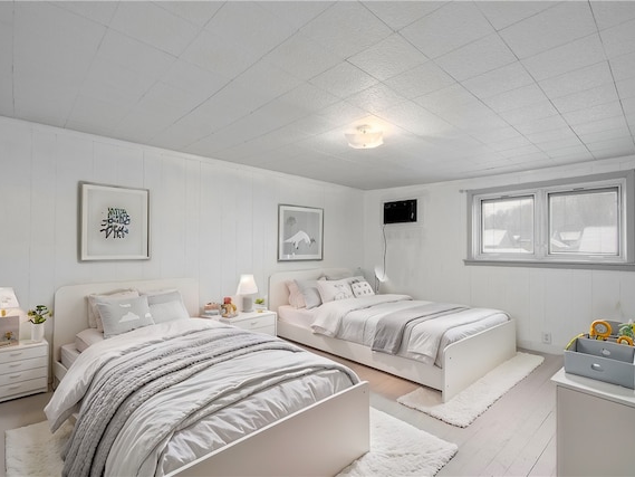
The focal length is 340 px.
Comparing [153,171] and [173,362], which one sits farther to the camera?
[153,171]

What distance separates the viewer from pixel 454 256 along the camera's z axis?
4.99 metres

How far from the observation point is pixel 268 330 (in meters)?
4.20

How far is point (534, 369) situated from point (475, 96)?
9.86 feet

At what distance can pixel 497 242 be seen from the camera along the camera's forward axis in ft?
15.4

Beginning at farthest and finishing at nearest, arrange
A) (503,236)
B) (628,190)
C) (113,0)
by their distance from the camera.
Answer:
(503,236)
(628,190)
(113,0)

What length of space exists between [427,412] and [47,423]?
2834 mm

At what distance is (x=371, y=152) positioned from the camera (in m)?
3.72

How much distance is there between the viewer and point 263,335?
268 cm

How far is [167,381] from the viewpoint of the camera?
6.06 feet

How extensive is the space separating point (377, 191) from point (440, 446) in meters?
4.41

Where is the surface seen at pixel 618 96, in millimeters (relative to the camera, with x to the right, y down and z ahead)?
(2019, -949, 2231)

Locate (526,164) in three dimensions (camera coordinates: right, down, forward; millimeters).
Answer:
(2513, -886, 4031)

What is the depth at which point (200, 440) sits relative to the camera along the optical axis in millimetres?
1509

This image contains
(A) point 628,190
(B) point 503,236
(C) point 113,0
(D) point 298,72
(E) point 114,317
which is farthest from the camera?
(B) point 503,236

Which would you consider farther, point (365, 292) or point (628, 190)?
point (365, 292)

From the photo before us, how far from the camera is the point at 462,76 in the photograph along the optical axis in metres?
2.03

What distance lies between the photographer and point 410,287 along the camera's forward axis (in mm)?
5514

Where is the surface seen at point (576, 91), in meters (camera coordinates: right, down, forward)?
(1.69, -0.96, 2.17)

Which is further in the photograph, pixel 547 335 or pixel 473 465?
pixel 547 335

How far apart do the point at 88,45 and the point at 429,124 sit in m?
2.35

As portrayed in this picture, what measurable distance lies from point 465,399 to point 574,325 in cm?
205

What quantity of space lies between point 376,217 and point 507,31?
4.48 metres
